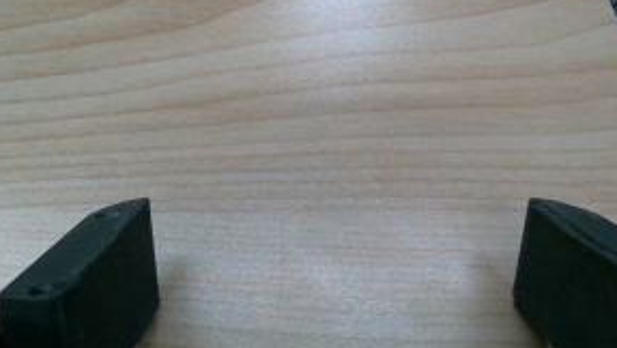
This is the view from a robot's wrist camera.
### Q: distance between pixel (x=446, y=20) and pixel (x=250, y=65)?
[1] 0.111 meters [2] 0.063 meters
2

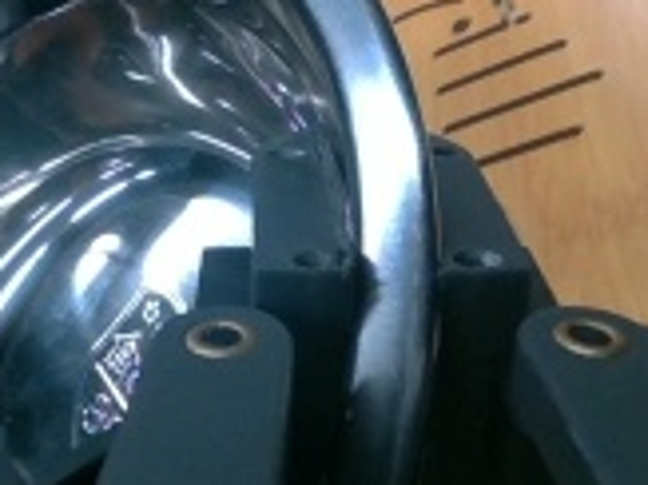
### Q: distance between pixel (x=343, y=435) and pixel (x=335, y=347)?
0.008 meters

